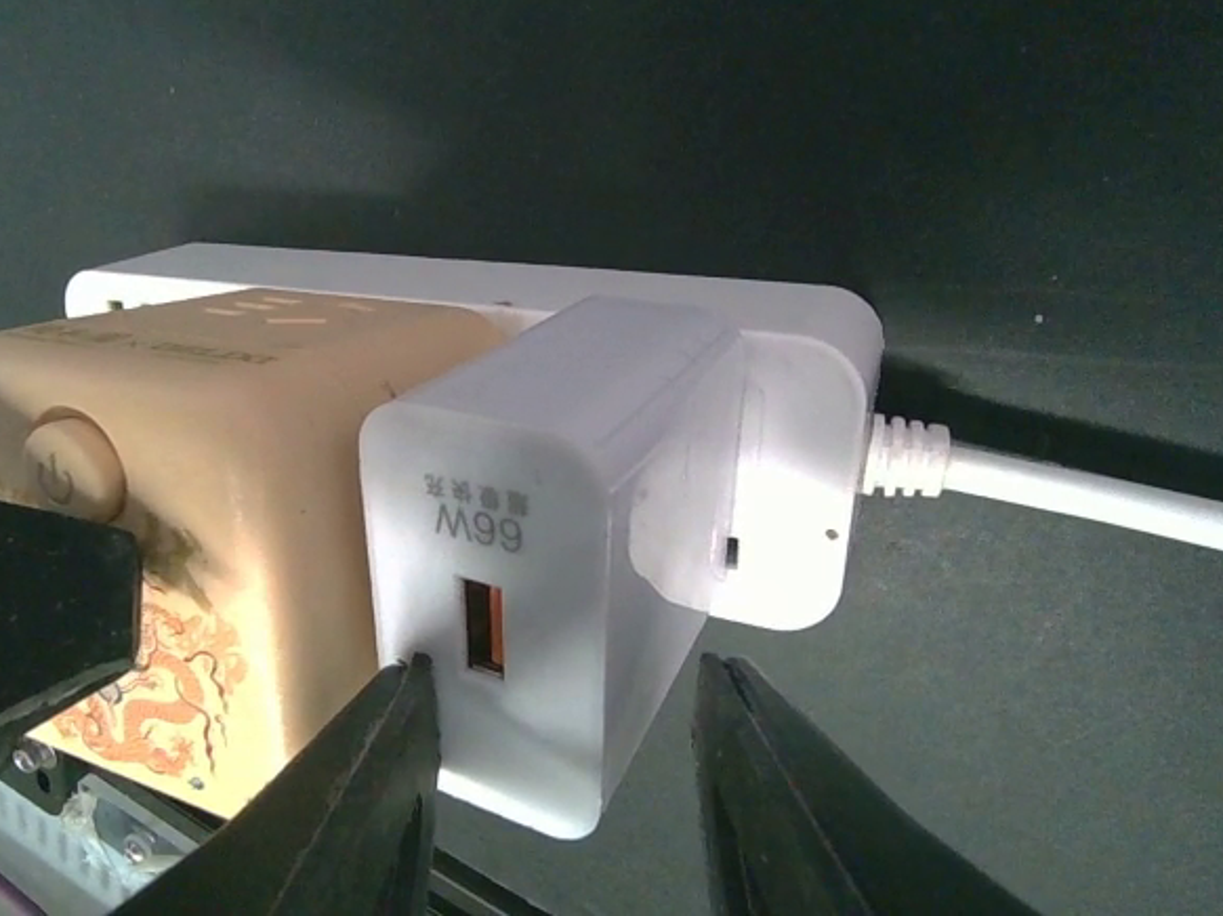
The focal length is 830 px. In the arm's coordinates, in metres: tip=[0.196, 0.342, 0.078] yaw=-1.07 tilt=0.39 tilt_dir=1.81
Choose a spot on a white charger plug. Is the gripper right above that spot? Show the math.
White charger plug: pixel (549, 484)
Spot straight below the gripper: (568, 700)
Offset right in the picture ≈ 0.003 m
Offset up in the picture ≈ 0.034 m
Picture right, in the arm's axes = (cos(yaw), sin(yaw)) = (cos(-1.07), sin(-1.07)) = (0.480, -0.877)
Picture up, in the arm's axes = (-sin(yaw), cos(yaw)) = (0.877, 0.480)
Move = offset right * picture right + offset up * picture up = 0.003 * (0.480, -0.877) + 0.034 * (0.877, 0.480) = (0.031, 0.014) m
Target = tip + move = (0.196, 0.342) + (0.031, 0.014) = (0.227, 0.356) m
Length of the move = sqrt(0.031^2 + 0.014^2) = 0.034 m
Lined up (within 0.02 m)? 0.034 >= 0.02, so no
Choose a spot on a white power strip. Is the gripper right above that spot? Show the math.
White power strip: pixel (812, 337)
Spot straight below the gripper: (568, 700)
Offset right in the picture ≈ 0.020 m
Offset up in the picture ≈ 0.036 m
Picture right, in the arm's axes = (cos(yaw), sin(yaw)) = (cos(-1.07), sin(-1.07)) = (0.480, -0.877)
Picture up, in the arm's axes = (-sin(yaw), cos(yaw)) = (0.877, 0.480)
Move = offset right * picture right + offset up * picture up = 0.020 * (0.480, -0.877) + 0.036 * (0.877, 0.480) = (0.041, 0.000) m
Target = tip + move = (0.196, 0.342) + (0.041, 0.000) = (0.237, 0.342) m
Length of the move = sqrt(0.041^2 + 0.000^2) = 0.041 m
Lined up (within 0.02 m)? 0.041 >= 0.02, so no
